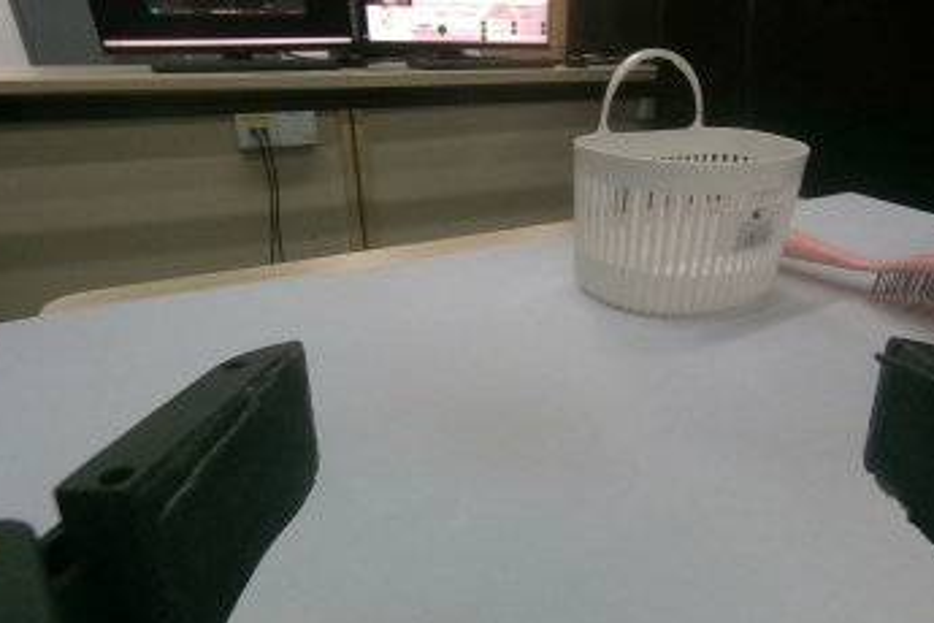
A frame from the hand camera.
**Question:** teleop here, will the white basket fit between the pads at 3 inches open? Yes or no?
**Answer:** No

